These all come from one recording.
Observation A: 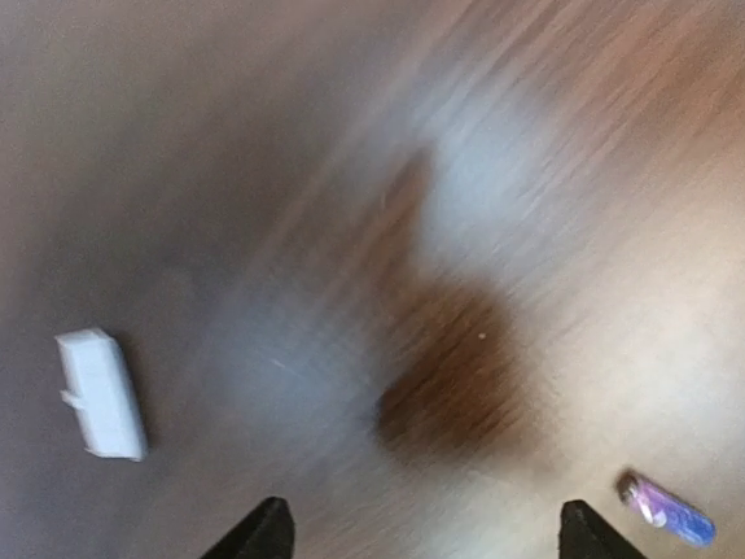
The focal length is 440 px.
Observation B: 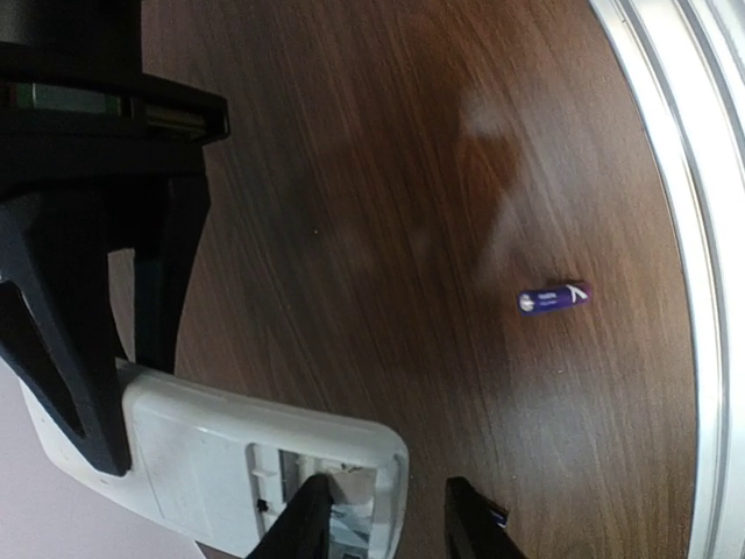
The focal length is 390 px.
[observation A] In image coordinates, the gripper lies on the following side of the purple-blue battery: left.
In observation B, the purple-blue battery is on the right.
